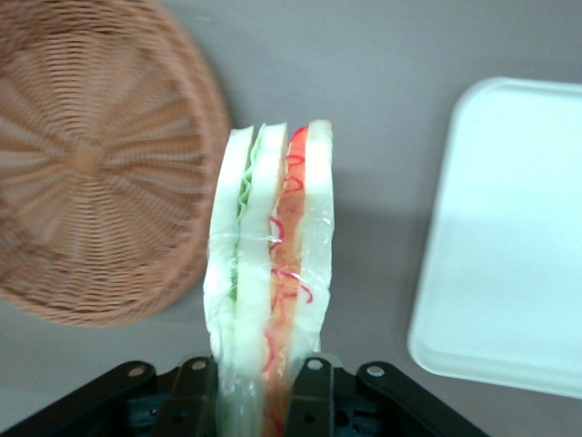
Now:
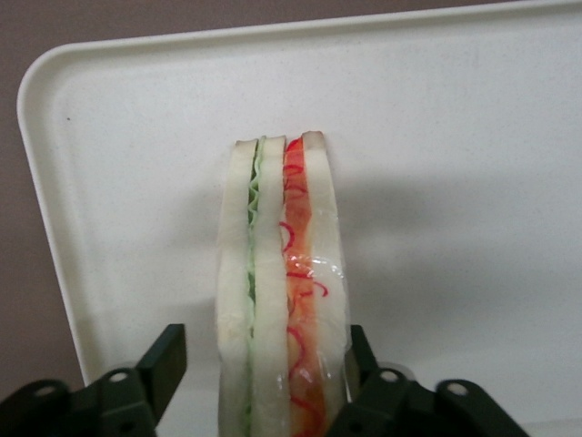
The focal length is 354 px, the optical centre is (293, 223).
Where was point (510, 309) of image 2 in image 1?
out of view
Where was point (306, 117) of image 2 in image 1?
out of view
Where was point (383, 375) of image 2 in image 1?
on the gripper
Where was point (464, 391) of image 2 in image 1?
on the gripper
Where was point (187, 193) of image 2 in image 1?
[529, 179]
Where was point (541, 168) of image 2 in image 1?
out of view
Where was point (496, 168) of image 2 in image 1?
out of view
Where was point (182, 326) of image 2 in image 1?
on the gripper
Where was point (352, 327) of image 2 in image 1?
on the gripper
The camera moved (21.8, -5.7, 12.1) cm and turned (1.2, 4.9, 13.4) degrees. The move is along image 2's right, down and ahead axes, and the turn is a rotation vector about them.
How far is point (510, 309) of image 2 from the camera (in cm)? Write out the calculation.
Same point in image 1: out of view, so can't triangulate
Depth ≈ 21.0 cm
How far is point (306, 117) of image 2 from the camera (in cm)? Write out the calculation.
Same point in image 1: out of view, so can't triangulate
Depth ≈ 18.5 cm
